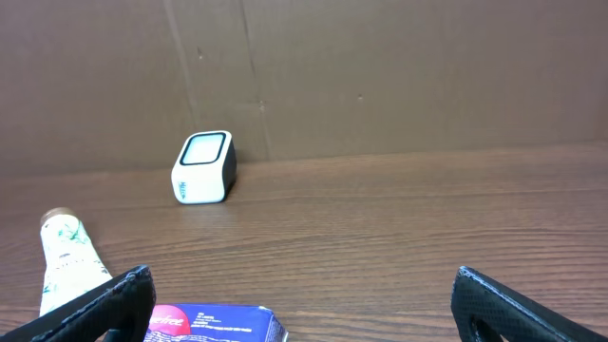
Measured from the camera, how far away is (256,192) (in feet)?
1.751

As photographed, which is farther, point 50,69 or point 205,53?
point 50,69

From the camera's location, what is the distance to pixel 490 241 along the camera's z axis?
1.154 ft

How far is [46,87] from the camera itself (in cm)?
66.0

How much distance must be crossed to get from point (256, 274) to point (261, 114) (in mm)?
349

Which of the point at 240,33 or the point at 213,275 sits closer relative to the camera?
the point at 213,275

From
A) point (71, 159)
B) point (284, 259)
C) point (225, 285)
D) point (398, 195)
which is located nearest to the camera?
point (225, 285)

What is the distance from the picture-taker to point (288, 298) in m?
0.316

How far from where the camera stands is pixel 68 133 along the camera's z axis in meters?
0.700

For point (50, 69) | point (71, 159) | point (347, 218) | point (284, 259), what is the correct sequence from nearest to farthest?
1. point (284, 259)
2. point (347, 218)
3. point (50, 69)
4. point (71, 159)

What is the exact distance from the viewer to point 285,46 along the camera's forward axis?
1.817 feet

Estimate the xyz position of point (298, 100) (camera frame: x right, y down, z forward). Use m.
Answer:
(-0.005, -0.133, 0.593)

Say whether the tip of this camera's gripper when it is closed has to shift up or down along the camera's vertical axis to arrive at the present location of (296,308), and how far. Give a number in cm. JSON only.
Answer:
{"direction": "down", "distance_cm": 10.2}

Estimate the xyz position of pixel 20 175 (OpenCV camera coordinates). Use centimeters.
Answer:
(-70.9, 1.4, 77.1)

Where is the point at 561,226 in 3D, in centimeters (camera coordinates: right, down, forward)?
(30.8, 6.7, 36.0)

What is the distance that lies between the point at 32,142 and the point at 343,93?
73.6 centimetres

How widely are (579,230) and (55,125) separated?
962mm

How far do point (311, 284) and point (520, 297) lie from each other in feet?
0.909

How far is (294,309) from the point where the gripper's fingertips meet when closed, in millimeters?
232

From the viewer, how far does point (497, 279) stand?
0.304m

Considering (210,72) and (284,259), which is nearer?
(284,259)

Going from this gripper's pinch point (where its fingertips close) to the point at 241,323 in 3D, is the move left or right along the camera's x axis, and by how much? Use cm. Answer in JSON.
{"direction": "left", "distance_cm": 4.4}

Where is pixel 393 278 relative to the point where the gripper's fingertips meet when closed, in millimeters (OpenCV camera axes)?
(97, 80, 227)

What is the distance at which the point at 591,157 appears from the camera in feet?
1.641

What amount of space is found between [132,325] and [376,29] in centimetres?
54.8

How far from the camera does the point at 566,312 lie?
264 mm

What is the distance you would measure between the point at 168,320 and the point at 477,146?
0.578 m
